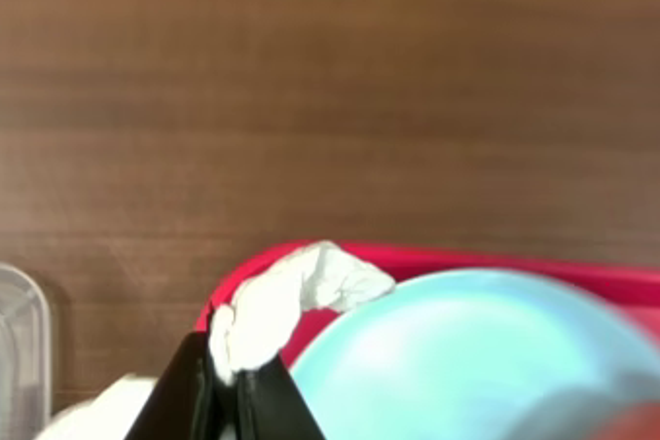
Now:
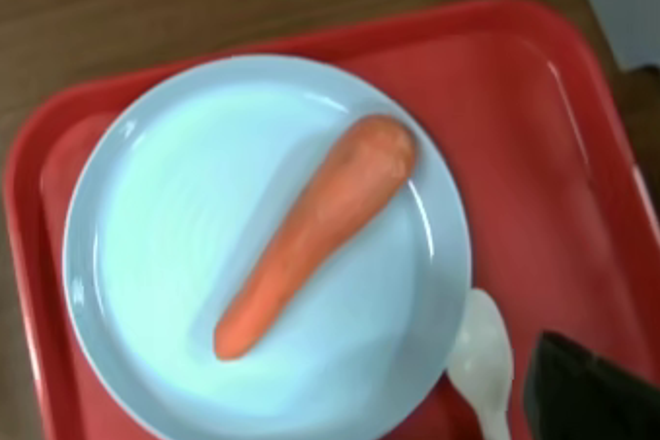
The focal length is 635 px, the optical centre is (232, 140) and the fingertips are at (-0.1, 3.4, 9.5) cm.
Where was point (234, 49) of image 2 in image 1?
[506, 256]
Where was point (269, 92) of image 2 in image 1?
[533, 319]
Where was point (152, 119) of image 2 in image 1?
[384, 311]
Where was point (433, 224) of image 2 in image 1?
out of view
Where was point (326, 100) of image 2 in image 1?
[602, 352]
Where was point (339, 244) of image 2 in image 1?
out of view
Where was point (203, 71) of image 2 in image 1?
[473, 275]
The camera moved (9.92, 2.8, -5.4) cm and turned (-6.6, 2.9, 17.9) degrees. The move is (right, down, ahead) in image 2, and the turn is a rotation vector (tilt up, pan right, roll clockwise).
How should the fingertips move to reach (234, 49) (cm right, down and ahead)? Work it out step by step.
In image 1: (506, 256)
Lens distortion: small
With the camera's turn undone = (506, 256) rotated by (6.6, -2.9, -17.9) degrees = (478, 99)
Parallax in x = 478 - 234 = 244 px
Pixels from centre = 478 - 232 = 246 px
Depth = (focal length * move right - pixels from centre * move ahead) / parallax = (635 * 9.92 - 246 * (-5.4)) / 244 = (6299.2 - (-1328.4)) / 244 = 7627.6 / 244 = 31.3 cm
Right of the camera = (x - centre x) * depth / focal length = (234 - 232) * 31.3 / 635 = 0.1 cm
Down from the camera = (y - centre y) * depth / focal length = (49 - 140) * 31.3 / 635 = -4.5 cm
Offset = (right, down, depth) - fingertips = (0.1, -4.5, 31.3) - (-0.1, 3.4, 9.5) = (0.2, -7.9, 21.8) cm
Would closing now pinch that exact spot? no
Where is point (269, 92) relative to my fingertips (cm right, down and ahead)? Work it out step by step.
In image 1: (533, 319)
Lens distortion: small
With the camera's turn undone = (533, 319) rotated by (6.6, -2.9, -17.9) degrees = (518, 149)
Parallax in x = 518 - 269 = 249 px
Pixels from centre = 518 - 232 = 286 px
Depth = (focal length * move right - pixels from centre * move ahead) / parallax = (635 * 9.92 - 286 * (-5.4)) / 249 = (6299.2 - (-1544.4)) / 249 = 7843.6 / 249 = 31.5 cm
Right of the camera = (x - centre x) * depth / focal length = (269 - 232) * 31.5 / 635 = 1.8 cm
Down from the camera = (y - centre y) * depth / focal length = (92 - 140) * 31.5 / 635 = -2.4 cm
Offset = (right, down, depth) - fingertips = (1.8, -2.4, 31.5) - (-0.1, 3.4, 9.5) = (1.9, -5.8, 22.0) cm
Would closing now pinch that exact spot? no
